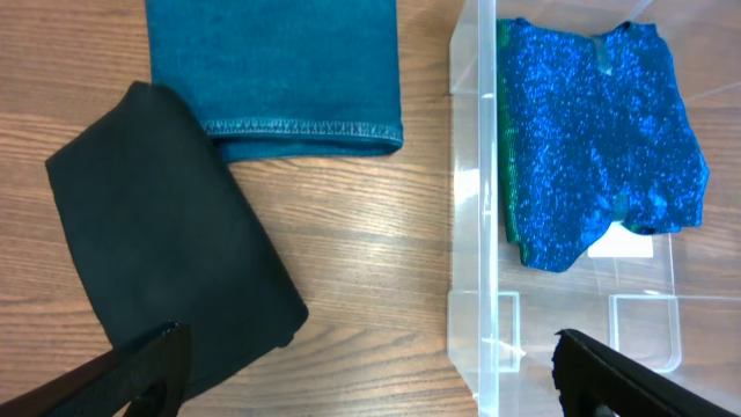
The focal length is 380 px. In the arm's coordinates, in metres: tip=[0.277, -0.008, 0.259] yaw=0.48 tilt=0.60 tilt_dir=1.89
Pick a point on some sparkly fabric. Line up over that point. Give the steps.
Sparkly fabric: at (603, 166)
Where the gripper would land: (339, 281)
Error right in the picture ≈ 0.245 m
Error up in the picture ≈ 0.111 m
Picture right, in the arm's axes = (cos(yaw), sin(yaw)) = (cos(0.48), sin(0.48)) = (0.887, 0.462)
Picture up, in the arm's axes = (-sin(yaw), cos(yaw)) = (-0.462, 0.887)
Move = error right × picture right + error up × picture up = 0.245 × (0.887, 0.462) + 0.111 × (-0.462, 0.887) = (0.166, 0.212) m
Goal = tip + move = (0.277, -0.008) + (0.166, 0.212) = (0.443, 0.204) m
Distance to move = √(0.166² + 0.212²) = 0.269 m
Lined up before moving (within 0.02 m)? 0.269 ≥ 0.02, so no
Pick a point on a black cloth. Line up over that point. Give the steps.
Black cloth: at (176, 258)
Where the gripper would land: (339, 281)
Error right in the picture ≈ -0.132 m
Error up in the picture ≈ 0.020 m
Picture right, in the arm's axes = (cos(yaw), sin(yaw)) = (cos(0.48), sin(0.48)) = (0.887, 0.462)
Picture up, in the arm's axes = (-sin(yaw), cos(yaw)) = (-0.462, 0.887)
Move = error right × picture right + error up × picture up = -0.132 × (0.887, 0.462) + 0.020 × (-0.462, 0.887) = (-0.126, -0.043) m
Goal = tip + move = (0.277, -0.008) + (-0.126, -0.043) = (0.151, -0.051) m
Distance to move = √((-0.126)² + (-0.043)²) = 0.133 m
Lined up before moving (within 0.02 m)? 0.133 ≥ 0.02, so no
